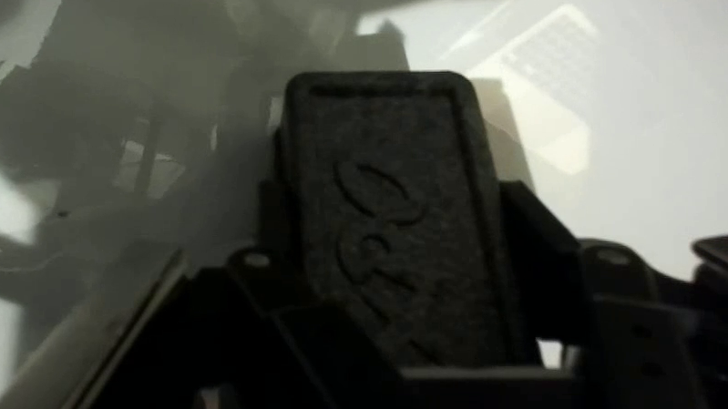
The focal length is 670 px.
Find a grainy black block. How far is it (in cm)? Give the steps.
Pixel: (386, 167)
Edge pixels: (294, 246), (499, 200)
Apparent size = √((499 − 294)² + (246 − 200)²) = 210 px
Real size ≈ 4.8 cm
Depth = focal length × real size / apparent size = 670 × 4.8 / 210 = 15.3 cm
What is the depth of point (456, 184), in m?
0.155
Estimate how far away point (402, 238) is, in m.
0.145
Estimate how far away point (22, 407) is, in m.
0.087
